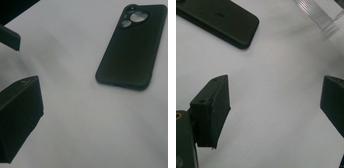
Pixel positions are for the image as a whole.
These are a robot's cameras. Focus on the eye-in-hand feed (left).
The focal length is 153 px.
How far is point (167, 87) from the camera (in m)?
0.189
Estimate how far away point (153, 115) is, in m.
0.176
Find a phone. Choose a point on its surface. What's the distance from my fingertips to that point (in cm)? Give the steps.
Where the fingertips would meet: pixel (116, 92), depth ≈ 11.2 cm
Phone: pixel (131, 47), depth ≈ 22.6 cm
Ahead = object depth − fingertip depth = 22.6 − 11.2 = 11.4 cm
Right of the fingertips ≈ 3.2 cm
Down from the fingertips ≈ -6.1 cm
Total distance = √(ahead² + right² + down²) = √(11.4² + 3.2² + (-6.1)²) = 13.3 cm
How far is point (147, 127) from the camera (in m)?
0.172
